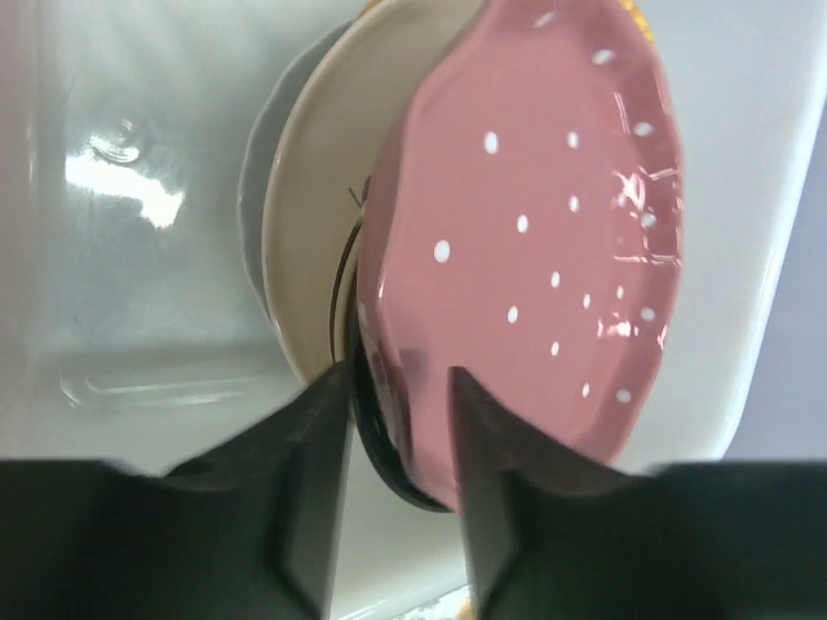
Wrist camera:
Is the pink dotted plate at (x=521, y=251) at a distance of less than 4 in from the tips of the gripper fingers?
yes
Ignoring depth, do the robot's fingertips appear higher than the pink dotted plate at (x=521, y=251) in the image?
no
